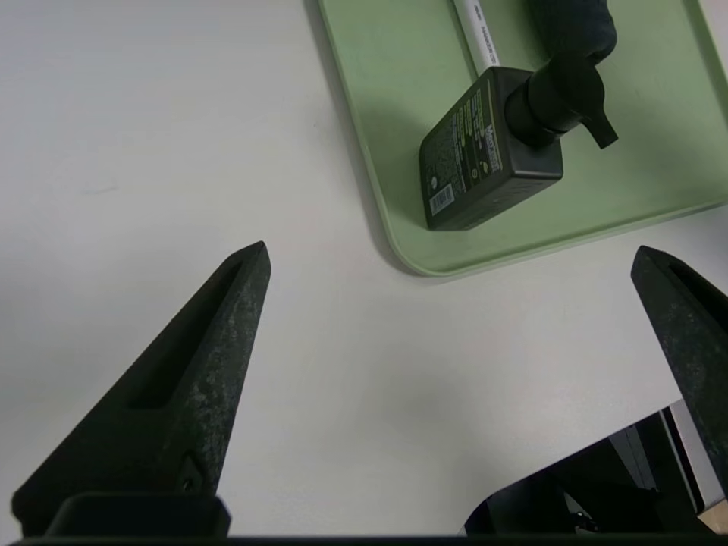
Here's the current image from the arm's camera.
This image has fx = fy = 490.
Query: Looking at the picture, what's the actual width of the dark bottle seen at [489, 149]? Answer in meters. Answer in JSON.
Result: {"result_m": 0.066}
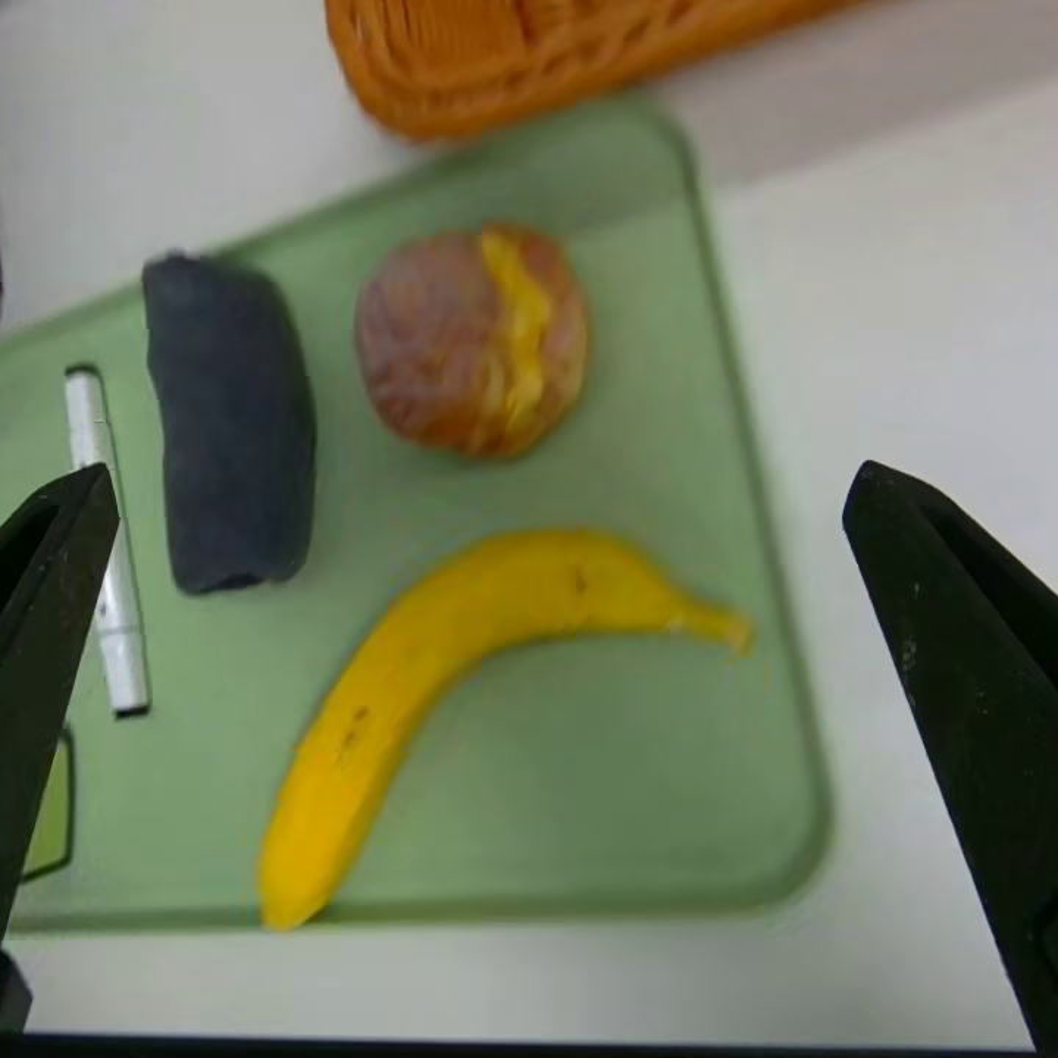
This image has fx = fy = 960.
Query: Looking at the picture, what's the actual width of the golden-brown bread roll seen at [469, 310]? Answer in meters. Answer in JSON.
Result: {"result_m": 0.074}
